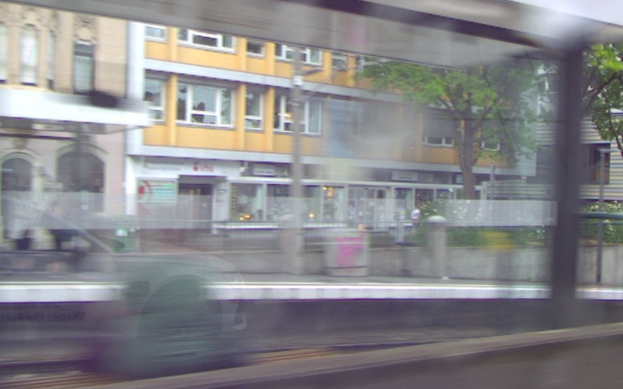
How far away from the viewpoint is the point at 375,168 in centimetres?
382

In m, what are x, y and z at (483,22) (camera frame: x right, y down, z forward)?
(1.02, -0.98, 4.38)

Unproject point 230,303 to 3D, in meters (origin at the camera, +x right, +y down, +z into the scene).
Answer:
(-0.40, 0.51, 3.43)

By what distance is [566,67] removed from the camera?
4.75 meters

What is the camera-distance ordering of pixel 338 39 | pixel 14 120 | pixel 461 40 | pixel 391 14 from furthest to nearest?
1. pixel 338 39
2. pixel 461 40
3. pixel 391 14
4. pixel 14 120

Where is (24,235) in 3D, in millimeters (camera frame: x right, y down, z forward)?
(-1173, 163, 2821)

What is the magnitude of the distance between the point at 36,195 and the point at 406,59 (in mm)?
3924

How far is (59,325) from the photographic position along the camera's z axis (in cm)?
1160

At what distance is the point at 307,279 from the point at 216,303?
1091 centimetres

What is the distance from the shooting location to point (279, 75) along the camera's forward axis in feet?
109

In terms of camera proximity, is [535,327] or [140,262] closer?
[140,262]

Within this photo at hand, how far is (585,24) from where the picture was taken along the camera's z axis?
4847mm

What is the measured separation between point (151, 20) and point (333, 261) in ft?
41.0

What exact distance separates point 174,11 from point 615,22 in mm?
2812

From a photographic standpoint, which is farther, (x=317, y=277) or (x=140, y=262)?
(x=317, y=277)

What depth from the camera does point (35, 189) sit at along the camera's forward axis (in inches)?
112

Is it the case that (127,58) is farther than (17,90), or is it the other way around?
(127,58)

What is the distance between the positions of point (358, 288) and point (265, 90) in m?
20.0

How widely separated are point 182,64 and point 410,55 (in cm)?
2489

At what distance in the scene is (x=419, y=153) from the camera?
133 ft

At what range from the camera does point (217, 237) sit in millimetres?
3416

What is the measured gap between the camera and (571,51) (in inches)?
188

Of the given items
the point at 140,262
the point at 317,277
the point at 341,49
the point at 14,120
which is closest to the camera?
the point at 14,120
